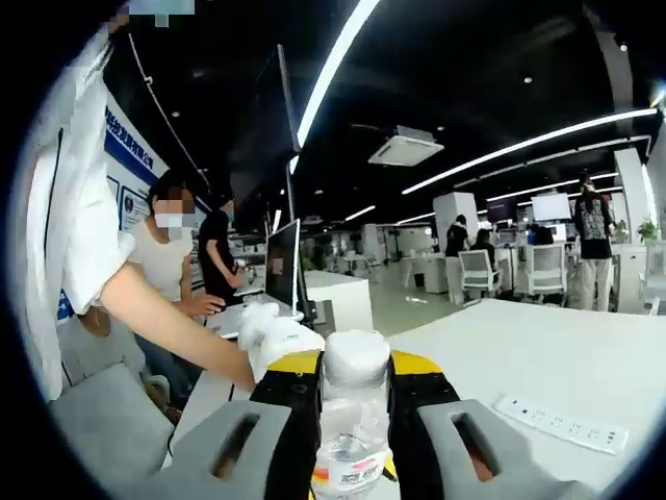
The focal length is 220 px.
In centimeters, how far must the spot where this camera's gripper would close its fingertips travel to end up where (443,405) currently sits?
7.3

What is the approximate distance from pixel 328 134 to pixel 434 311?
301.8cm

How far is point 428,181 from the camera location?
452.3 centimetres

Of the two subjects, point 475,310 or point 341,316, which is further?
point 341,316

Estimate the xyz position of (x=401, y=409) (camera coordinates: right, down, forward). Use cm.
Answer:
(1.7, 5.3, 6.0)

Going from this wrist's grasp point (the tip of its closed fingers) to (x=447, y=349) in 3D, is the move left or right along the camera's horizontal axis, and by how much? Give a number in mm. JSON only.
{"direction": "right", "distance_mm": 255}

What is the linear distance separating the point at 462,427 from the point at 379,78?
2524 millimetres

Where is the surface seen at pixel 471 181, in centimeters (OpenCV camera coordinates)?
(306.1, -185.8, 472.1)

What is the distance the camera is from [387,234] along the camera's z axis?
5317 mm

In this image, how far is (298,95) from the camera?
1.770m

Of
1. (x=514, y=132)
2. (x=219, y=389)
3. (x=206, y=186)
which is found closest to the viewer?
(x=219, y=389)

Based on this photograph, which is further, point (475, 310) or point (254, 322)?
point (475, 310)

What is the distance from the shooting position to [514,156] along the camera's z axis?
133.09 inches

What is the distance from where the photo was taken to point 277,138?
426 mm

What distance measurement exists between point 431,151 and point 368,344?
3.553 metres

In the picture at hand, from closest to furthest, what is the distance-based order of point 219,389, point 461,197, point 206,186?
1. point 219,389
2. point 206,186
3. point 461,197

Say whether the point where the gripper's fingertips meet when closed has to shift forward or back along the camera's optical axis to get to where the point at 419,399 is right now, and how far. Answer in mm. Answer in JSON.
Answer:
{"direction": "back", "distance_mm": 63}

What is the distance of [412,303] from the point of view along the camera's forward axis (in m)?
3.672

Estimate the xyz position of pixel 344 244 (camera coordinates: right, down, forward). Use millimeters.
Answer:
(-132, -264, 5211)

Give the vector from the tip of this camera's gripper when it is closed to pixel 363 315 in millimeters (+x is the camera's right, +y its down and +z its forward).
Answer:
(115, 518, 1930)

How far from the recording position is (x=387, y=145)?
282.7cm

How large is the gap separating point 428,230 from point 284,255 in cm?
503.6

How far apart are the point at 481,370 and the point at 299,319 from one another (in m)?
0.451

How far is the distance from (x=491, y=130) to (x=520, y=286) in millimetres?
2463

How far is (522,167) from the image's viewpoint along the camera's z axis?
142.97 inches

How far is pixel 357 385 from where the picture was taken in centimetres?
9.6

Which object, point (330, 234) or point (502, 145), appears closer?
point (502, 145)
